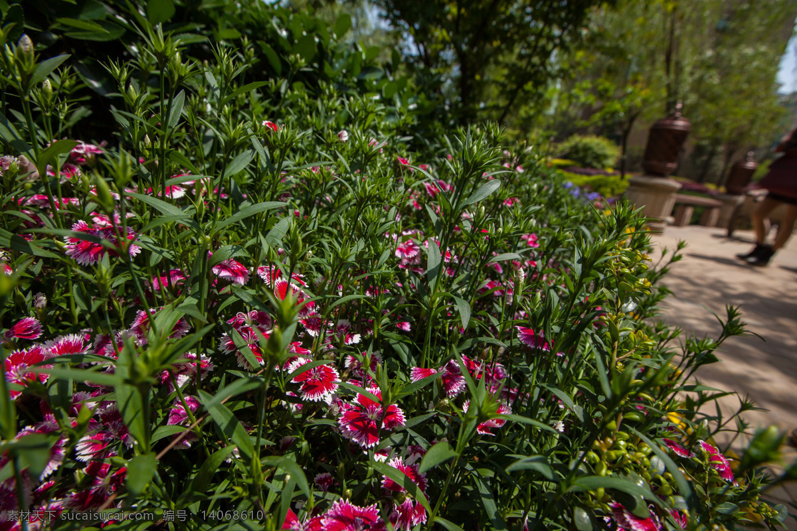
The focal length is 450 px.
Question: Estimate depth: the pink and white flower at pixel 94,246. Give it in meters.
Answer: The depth is 0.263 meters.

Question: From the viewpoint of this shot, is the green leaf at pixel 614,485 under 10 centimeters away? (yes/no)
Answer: no

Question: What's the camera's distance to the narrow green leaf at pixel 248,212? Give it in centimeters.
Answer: It's roughly 25.1 centimeters from the lens.

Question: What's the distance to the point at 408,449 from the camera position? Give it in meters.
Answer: It's about 0.269 meters away.

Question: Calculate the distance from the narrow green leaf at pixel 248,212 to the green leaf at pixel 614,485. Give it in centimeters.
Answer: Approximately 23.7 centimeters.

